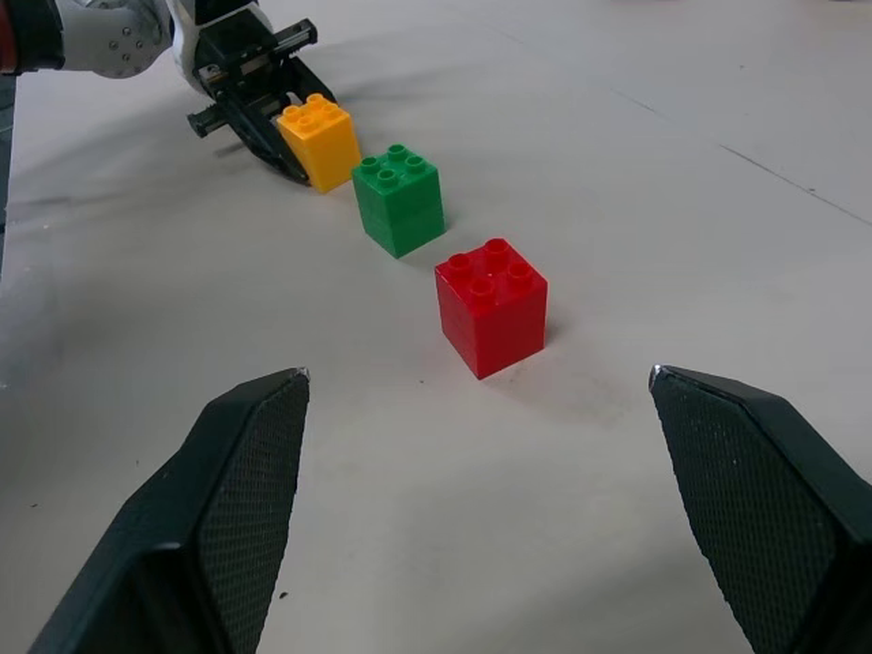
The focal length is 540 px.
**Question:** In the photo, is the orange-yellow cube at (316, 128) further right or further left than the red cube at (492, 292)?
**Answer:** left

**Question:** Which way in the image, up or down, should the robot move the orange-yellow cube at (316, 128) to put it at the red cube at (492, 292)?
**Answer:** down

**Question:** What should the robot do to move the green cube at (398, 191) to where the orange-yellow cube at (316, 128) is? Give the distances along the camera's left/right, up/down and forward/back. (Unit: m) Positive means right and down and forward.
**Answer:** (-0.047, -0.047, +0.050)

